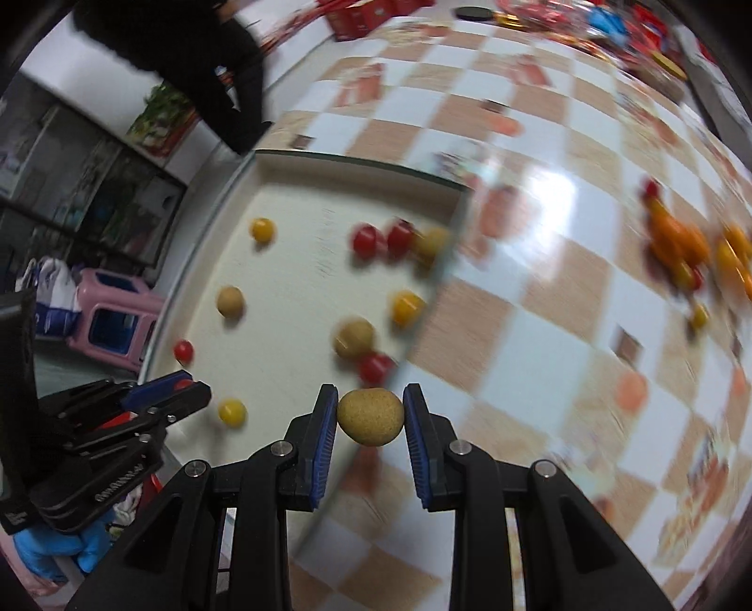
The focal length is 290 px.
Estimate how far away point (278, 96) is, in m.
1.20
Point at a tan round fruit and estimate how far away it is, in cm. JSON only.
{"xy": [369, 414], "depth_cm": 10.6}
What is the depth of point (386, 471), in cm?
17.4
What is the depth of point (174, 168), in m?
1.02
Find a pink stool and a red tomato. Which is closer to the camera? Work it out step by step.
Pink stool: pixel (123, 308), depth: about 84.2 cm
Red tomato: pixel (374, 368), depth: about 16.9 cm
Depths: 16.9 < 84.2
Answer: red tomato
